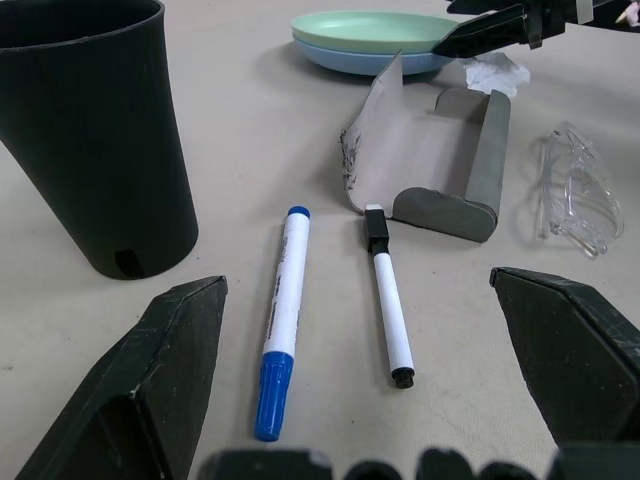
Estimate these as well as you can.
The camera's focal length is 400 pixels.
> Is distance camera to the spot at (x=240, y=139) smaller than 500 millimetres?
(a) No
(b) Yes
(b)
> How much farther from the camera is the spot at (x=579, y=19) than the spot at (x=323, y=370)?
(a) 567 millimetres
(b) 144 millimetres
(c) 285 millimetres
(b)
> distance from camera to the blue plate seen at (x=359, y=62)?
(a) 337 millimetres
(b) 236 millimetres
(a)
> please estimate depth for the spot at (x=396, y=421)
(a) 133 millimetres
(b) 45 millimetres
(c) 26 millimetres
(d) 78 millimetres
(a)
